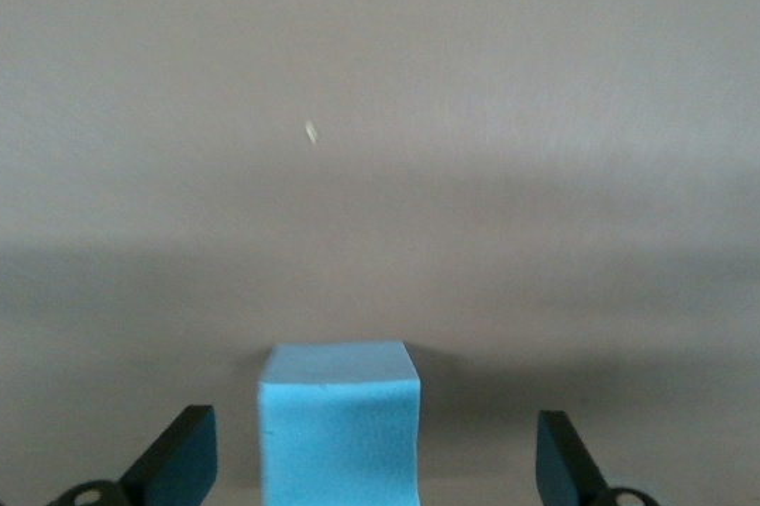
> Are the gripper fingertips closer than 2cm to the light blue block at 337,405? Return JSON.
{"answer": false}
